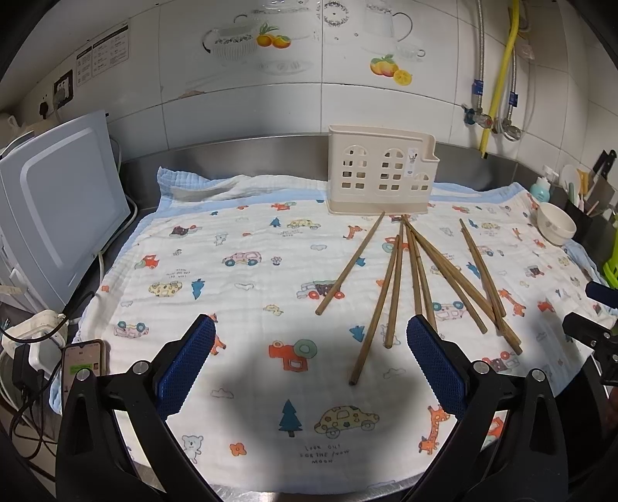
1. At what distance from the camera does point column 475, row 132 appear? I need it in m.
0.468 m.
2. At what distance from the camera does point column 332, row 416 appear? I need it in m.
0.157 m.
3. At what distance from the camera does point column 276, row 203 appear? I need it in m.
0.429 m.
